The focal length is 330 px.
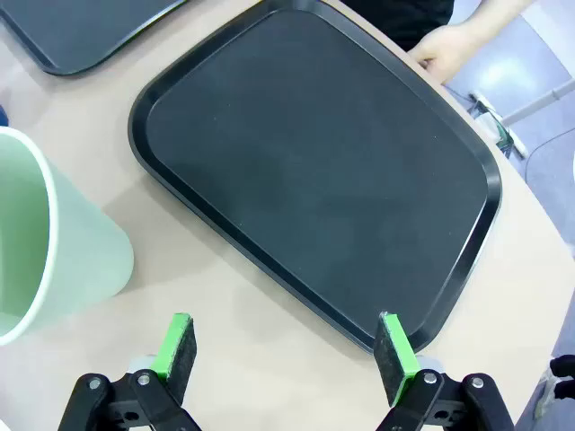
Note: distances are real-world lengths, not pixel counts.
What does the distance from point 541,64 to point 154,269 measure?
9.667 feet

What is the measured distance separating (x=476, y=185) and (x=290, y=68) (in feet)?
0.778

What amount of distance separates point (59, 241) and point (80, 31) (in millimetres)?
301

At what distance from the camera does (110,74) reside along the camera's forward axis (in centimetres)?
25.8

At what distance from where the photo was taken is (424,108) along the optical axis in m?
0.321

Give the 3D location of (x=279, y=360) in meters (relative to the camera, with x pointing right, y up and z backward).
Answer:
(-0.007, -0.114, -0.254)

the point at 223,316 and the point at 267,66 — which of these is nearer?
the point at 223,316

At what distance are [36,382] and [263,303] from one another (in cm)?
22.8

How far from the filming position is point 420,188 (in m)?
0.303

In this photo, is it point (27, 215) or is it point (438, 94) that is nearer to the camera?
point (27, 215)

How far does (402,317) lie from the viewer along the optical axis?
0.277 metres

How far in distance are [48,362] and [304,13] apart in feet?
1.420

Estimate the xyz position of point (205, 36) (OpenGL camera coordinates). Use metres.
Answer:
(-0.084, 0.189, -0.285)

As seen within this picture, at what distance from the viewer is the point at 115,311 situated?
232 millimetres

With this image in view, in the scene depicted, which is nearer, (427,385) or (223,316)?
(427,385)

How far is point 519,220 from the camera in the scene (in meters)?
0.335

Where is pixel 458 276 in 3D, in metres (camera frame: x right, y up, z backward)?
(0.171, -0.054, -0.293)

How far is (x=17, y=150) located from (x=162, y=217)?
0.153m

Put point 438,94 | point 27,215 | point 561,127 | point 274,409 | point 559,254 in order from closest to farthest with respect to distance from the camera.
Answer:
point 27,215 → point 274,409 → point 438,94 → point 559,254 → point 561,127

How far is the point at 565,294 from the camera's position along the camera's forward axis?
34.3 cm

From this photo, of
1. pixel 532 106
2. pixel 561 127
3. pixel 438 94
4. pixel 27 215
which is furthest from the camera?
pixel 561 127

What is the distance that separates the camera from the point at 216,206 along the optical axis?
25.9 cm

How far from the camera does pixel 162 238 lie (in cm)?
24.9
